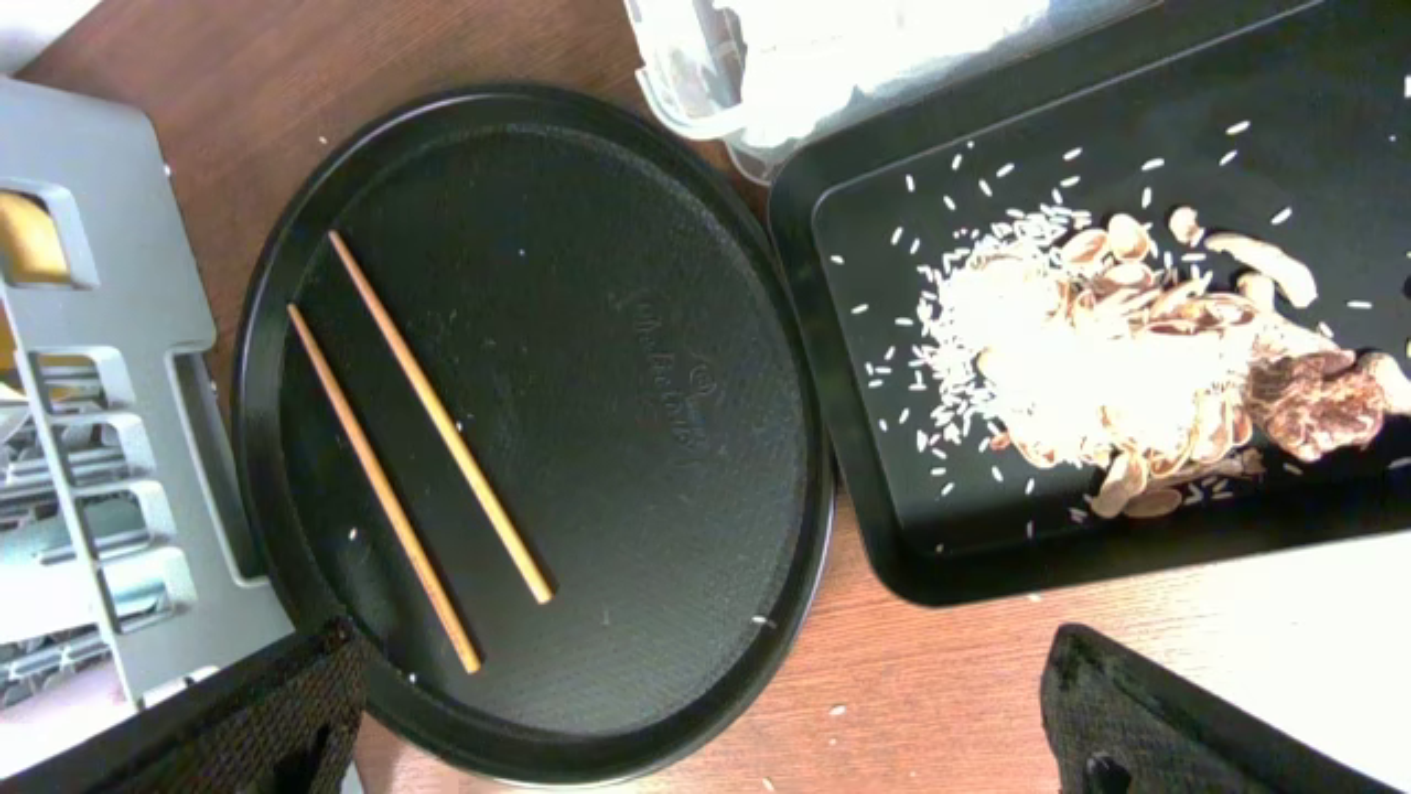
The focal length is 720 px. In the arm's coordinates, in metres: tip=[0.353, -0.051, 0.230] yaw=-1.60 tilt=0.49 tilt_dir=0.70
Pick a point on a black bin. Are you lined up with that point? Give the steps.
Black bin: pixel (1323, 530)
Going straight down, the gripper lands at: (881, 440)
Error right in the image ≈ 0.151 m
Error up in the image ≈ -0.021 m
Image right, in the arm's axes = (cos(yaw), sin(yaw)) = (cos(-1.60), sin(-1.60)) = (-0.029, -1.000)
Image up, in the arm's axes = (-sin(yaw), cos(yaw)) = (1.000, -0.029)
Move = error right × image right + error up × image up = 0.151 × (-0.029, -1.000) + (-0.021) × (1.000, -0.029) = (-0.025, -0.150) m
Target = tip + move = (0.353, -0.051) + (-0.025, -0.150) = (0.328, -0.201) m
Length of the move = √((-0.025)² + (-0.150)²) = 0.152 m
Lined up (within 0.02 m)? 0.152 ≥ 0.02, so no
